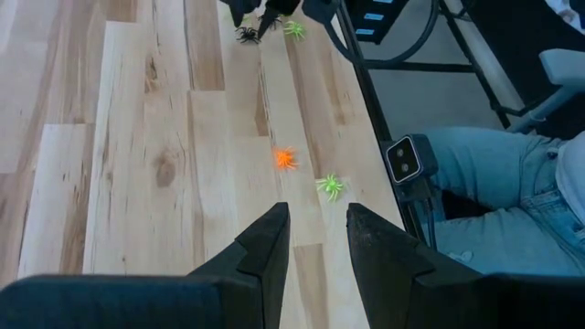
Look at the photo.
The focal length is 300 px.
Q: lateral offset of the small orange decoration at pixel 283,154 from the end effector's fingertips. 23 millimetres left.
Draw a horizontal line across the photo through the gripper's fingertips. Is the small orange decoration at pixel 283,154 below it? No.
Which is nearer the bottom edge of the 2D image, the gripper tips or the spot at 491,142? The gripper tips.
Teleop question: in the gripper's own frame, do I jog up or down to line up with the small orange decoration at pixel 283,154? Down.
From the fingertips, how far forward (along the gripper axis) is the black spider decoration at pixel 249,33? About 339 millimetres.
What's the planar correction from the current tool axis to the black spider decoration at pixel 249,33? 73 millimetres left and 89 millimetres up.
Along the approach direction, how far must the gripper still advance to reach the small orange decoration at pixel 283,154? About 224 millimetres.
